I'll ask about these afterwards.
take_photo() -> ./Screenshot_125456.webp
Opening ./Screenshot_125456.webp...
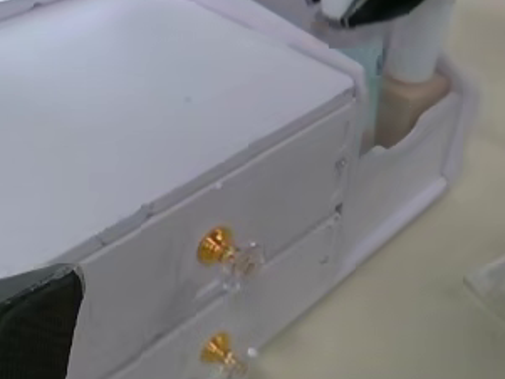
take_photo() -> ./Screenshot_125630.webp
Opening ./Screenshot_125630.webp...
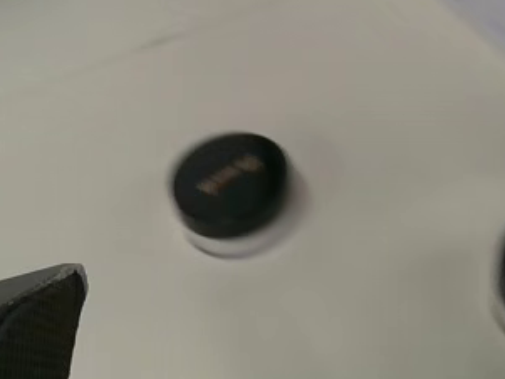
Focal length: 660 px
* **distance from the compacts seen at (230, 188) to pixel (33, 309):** 205 millimetres
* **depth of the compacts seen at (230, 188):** 282 millimetres
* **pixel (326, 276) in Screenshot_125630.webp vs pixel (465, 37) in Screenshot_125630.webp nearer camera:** pixel (326, 276) in Screenshot_125630.webp
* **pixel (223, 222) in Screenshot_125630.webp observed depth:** 274 millimetres
